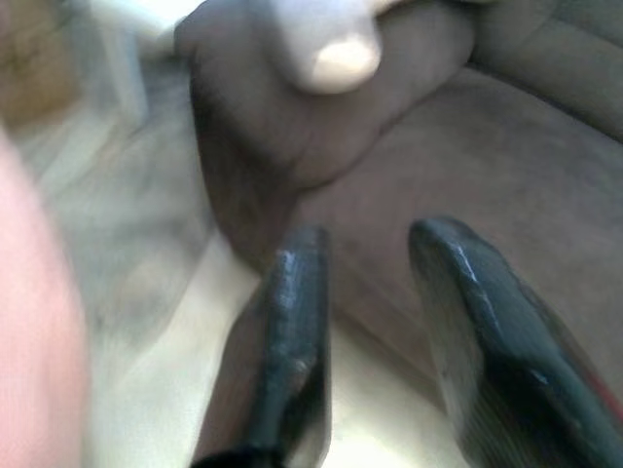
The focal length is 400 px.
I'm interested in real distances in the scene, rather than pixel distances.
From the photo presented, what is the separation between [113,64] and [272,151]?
0.679m

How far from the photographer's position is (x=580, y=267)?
0.505 meters

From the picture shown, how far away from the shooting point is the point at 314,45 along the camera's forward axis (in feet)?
1.180

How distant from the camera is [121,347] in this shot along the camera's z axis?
75.2cm

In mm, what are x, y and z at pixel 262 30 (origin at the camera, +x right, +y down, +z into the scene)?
(-53, -210, 425)

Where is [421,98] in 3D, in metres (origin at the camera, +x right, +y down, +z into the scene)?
(0.176, -0.199, 0.619)

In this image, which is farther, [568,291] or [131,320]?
[131,320]

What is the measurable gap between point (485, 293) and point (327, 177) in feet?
1.536

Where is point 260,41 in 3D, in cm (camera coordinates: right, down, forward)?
(-5.5, -19.8, 42.4)

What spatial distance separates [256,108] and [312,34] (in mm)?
114

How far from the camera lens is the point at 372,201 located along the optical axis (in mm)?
524

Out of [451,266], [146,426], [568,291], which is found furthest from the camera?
[146,426]

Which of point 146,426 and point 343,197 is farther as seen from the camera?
point 146,426

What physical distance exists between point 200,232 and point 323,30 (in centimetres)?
63.8

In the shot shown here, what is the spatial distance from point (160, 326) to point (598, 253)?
2.477ft

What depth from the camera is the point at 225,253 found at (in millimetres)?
892

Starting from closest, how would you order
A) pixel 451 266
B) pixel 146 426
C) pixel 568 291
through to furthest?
pixel 451 266 < pixel 568 291 < pixel 146 426

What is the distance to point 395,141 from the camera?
0.552 metres

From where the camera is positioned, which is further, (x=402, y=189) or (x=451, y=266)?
(x=402, y=189)

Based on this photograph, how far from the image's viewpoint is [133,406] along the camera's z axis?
0.707m

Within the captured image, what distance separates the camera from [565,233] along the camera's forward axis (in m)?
0.518

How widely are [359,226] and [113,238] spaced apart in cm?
59.5

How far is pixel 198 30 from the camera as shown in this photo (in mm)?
433
